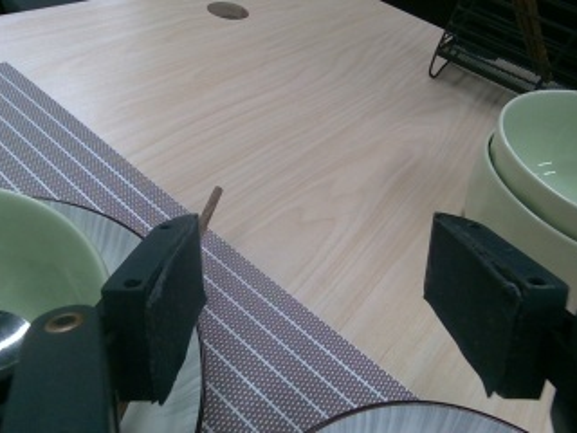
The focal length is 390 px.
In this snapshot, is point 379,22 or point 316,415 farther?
point 379,22

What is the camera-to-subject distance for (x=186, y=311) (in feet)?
0.276

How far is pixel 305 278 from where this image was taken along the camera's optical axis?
0.225 meters

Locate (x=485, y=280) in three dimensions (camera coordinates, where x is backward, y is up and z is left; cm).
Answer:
(-7.8, -1.3, -3.9)

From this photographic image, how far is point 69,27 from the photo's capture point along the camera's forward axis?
362 millimetres

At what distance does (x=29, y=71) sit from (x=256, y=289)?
26.2 cm

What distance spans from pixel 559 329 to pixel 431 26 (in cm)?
59.0

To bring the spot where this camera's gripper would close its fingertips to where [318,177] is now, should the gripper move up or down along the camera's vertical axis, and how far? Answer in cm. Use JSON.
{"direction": "up", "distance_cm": 3.6}

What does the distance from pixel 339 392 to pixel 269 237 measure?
0.097m

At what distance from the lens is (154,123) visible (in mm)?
292

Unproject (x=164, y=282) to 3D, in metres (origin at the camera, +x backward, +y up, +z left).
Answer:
(-0.073, -0.012, 0.023)

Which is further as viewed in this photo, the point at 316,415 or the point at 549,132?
the point at 549,132

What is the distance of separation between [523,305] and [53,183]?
25.2 cm

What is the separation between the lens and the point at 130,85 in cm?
31.9

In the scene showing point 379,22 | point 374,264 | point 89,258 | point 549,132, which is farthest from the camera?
point 379,22

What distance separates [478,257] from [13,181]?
0.255 metres

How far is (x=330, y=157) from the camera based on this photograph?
30.6 centimetres

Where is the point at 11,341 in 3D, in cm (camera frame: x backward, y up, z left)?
(-14.7, -4.8, 10.7)

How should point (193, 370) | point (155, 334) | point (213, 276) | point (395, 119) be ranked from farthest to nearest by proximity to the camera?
point (395, 119)
point (213, 276)
point (193, 370)
point (155, 334)

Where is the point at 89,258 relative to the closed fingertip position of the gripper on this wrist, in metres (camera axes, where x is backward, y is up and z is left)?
(-0.012, -0.007, 0.072)

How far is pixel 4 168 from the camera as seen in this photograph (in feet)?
0.769

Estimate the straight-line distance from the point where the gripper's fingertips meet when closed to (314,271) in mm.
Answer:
119

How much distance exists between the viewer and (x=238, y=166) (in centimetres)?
27.8

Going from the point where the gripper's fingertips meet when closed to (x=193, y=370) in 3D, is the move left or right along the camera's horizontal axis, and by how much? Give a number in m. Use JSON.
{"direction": "left", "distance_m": 0.043}

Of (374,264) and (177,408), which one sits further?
(374,264)

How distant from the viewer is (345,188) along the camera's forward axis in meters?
0.285

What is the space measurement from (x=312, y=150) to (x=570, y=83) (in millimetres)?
300
